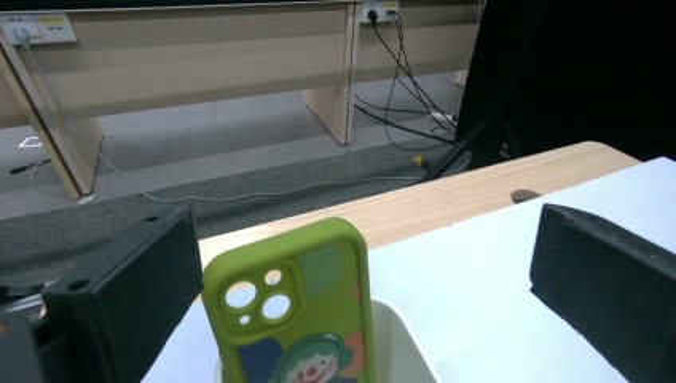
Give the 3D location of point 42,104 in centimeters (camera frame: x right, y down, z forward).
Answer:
(-101.0, -29.8, 117.8)

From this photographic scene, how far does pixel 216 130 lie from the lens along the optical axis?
1.90m

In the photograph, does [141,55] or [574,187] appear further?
[141,55]

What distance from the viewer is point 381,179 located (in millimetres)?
1584

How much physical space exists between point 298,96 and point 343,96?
2.338ft

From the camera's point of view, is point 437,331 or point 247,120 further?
point 247,120

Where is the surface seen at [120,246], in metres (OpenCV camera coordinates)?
(-0.042, 0.011, 0.067)

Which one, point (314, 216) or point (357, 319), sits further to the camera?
point (314, 216)

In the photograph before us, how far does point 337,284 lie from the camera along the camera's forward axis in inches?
6.47

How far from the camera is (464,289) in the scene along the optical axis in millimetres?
314

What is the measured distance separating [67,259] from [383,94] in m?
1.88

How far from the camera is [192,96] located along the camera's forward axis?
139.0cm

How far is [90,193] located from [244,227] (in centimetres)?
70.0

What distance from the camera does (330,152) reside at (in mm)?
1746

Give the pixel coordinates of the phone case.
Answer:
(295, 307)

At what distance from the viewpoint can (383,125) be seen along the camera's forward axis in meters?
1.99

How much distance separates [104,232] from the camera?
4.197ft

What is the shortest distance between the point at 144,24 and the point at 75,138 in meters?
0.59
